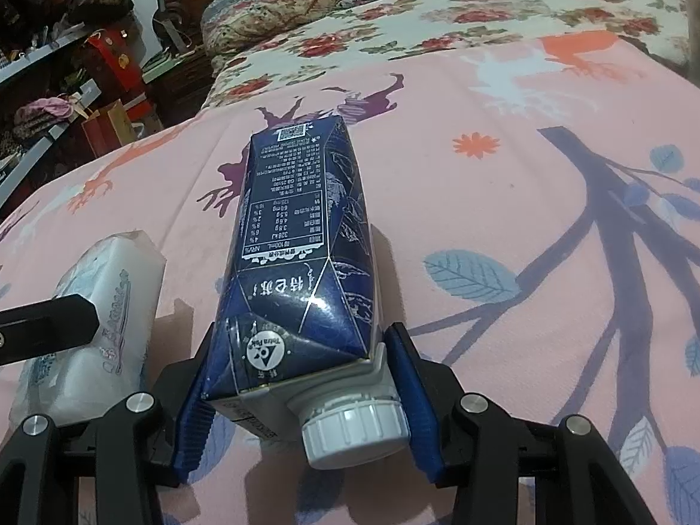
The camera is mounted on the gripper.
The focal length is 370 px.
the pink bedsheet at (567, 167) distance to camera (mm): 176
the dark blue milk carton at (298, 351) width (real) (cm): 4
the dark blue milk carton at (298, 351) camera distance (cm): 8
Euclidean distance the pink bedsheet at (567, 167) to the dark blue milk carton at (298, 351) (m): 0.20
